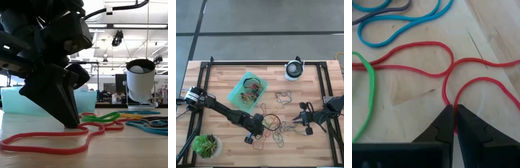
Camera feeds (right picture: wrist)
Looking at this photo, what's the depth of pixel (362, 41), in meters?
0.147 meters
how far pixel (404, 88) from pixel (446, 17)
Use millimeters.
77 millimeters
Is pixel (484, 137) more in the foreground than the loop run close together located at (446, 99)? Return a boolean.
true
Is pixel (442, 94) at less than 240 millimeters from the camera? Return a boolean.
true
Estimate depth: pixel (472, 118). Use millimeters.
82 millimeters
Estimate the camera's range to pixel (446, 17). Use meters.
0.143 meters
